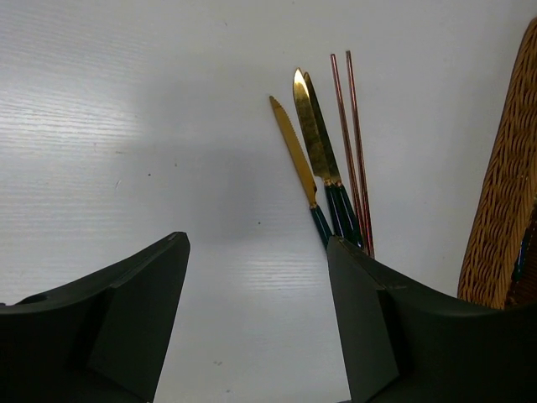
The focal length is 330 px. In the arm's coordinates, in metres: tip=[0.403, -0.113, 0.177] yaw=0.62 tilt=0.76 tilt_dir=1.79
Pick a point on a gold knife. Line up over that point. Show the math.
Gold knife: pixel (286, 126)
Going straight down, the gripper lands at: (200, 190)
Error right in the picture: about 0.081 m
Error up in the picture: about 0.057 m
Picture right, in the arm's axes = (cos(yaw), sin(yaw)) = (cos(0.62), sin(0.62)) = (0.814, 0.581)
Picture up, in the arm's axes = (-sin(yaw), cos(yaw)) = (-0.581, 0.814)
Move = error right * picture right + error up * picture up = 0.081 * (0.814, 0.581) + 0.057 * (-0.581, 0.814) = (0.033, 0.093) m
Target = tip + move = (0.403, -0.113) + (0.033, 0.093) = (0.436, -0.020) m
Distance to move = sqrt(0.033^2 + 0.093^2) = 0.099 m
Lined up already (within 0.02 m)? 0.099 >= 0.02, so no
